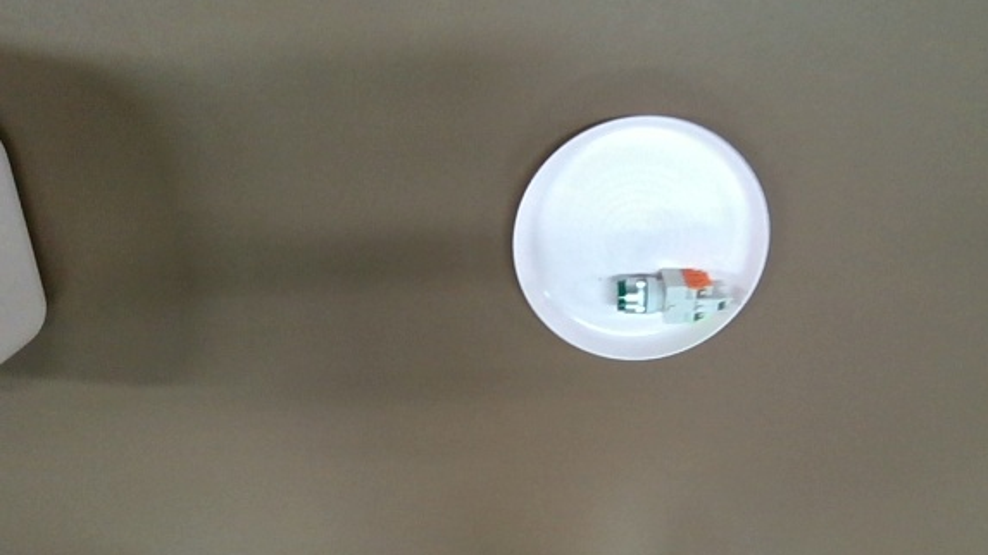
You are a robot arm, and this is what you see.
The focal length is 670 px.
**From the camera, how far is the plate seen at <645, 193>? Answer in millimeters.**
It's about 479 mm away.

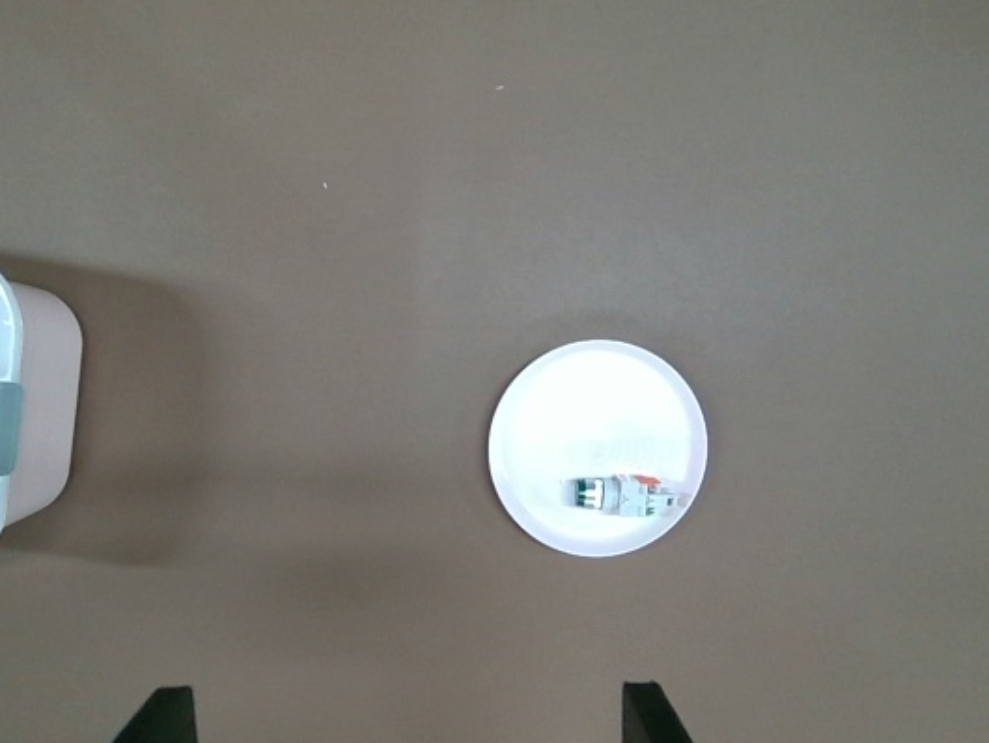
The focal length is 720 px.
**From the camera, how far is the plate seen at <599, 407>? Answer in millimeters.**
It's about 617 mm away.

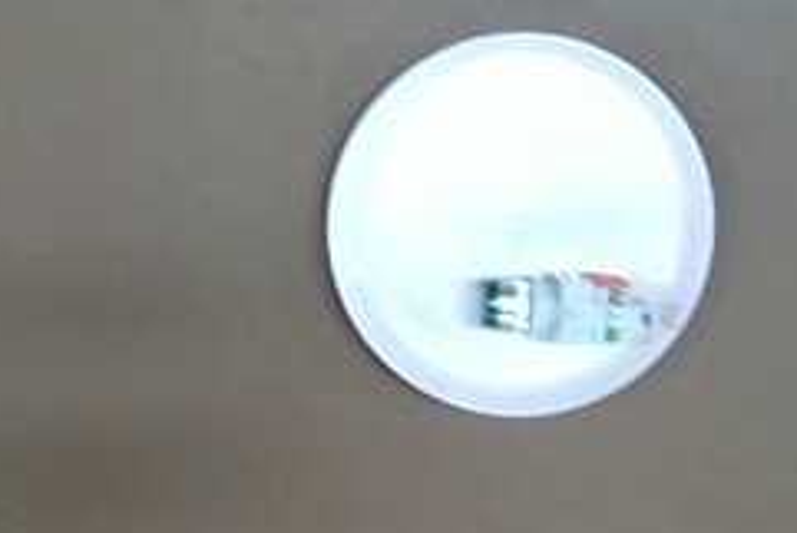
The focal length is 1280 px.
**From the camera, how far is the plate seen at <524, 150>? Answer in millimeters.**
It's about 620 mm away.

